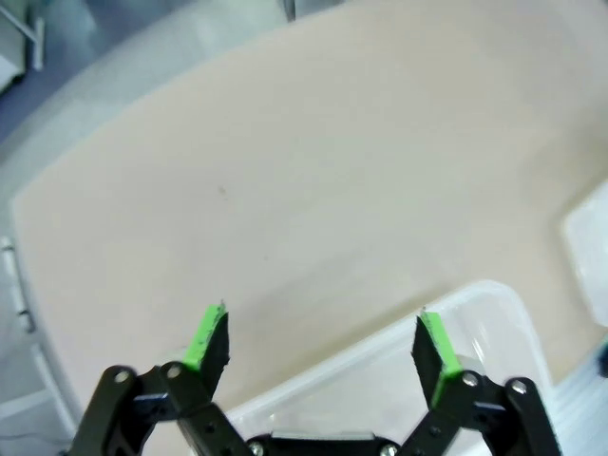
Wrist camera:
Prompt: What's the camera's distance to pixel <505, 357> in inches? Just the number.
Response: 13.5

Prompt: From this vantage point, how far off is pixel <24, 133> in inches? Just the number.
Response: 48.3

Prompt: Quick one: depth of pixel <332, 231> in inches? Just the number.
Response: 14.4

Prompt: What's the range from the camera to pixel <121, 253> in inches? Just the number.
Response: 14.7

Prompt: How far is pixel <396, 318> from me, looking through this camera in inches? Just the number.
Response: 13.9

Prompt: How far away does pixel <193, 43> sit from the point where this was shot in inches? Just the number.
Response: 48.7

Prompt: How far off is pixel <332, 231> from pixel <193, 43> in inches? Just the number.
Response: 50.2

